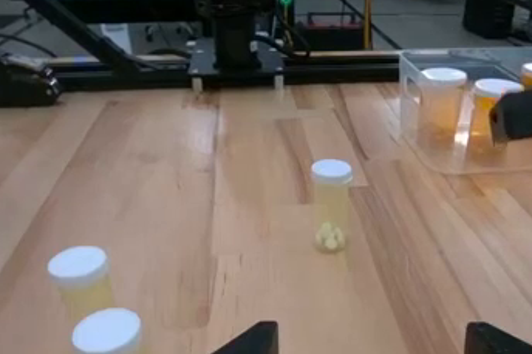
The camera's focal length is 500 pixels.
Moving the white cap at [109, 330] horizontally to reach the bottle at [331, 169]: right or left? Answer: right
If someone slid the white cap at [109, 330] over to the bottle, would it travel up or down in the frame? Answer: up
Destination is the white cap at [109, 330]. Moving the bottle there: closer to the camera or farther from the camera? Answer: closer
